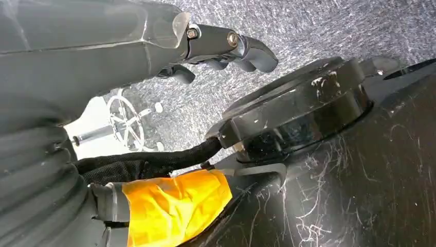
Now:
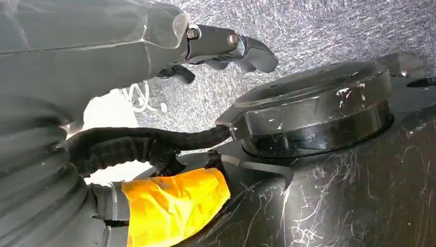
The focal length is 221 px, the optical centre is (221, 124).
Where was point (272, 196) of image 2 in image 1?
[269, 195]
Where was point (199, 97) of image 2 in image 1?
[193, 130]
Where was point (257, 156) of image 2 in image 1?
[250, 162]
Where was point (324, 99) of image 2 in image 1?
[301, 91]
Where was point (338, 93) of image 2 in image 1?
[313, 83]
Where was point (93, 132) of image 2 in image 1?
[85, 161]
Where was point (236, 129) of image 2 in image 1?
[224, 137]
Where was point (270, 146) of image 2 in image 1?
[261, 148]
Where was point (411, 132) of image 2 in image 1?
[392, 111]
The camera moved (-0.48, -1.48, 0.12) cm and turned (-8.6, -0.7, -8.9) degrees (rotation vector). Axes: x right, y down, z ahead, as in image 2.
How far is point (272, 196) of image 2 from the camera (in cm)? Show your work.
In image 1: (269, 195)
Lens distortion: small
With the camera's turn undone = (269, 195) rotated by (8.6, 0.7, 8.9) degrees = (261, 167)
Disparity in y = 167 - 196 = -29 px
Pixels from centre = 167 - 124 = 43 px
Depth = (focal length × move down - pixels from centre × move ahead) / disparity = (221 × (-1.48) - 43 × 0.12) / (-29) = (-327.08 - 5.16) / (-29) = -332.24 / (-29) = 11.5 cm
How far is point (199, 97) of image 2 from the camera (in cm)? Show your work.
In image 1: (193, 130)
Lens distortion: small
With the camera's turn undone = (193, 130) rotated by (8.6, 0.7, 8.9) degrees = (197, 93)
Disparity in y = 93 - 97 = -4 px, too small to triangulate
Depth ≈ 84.2 cm
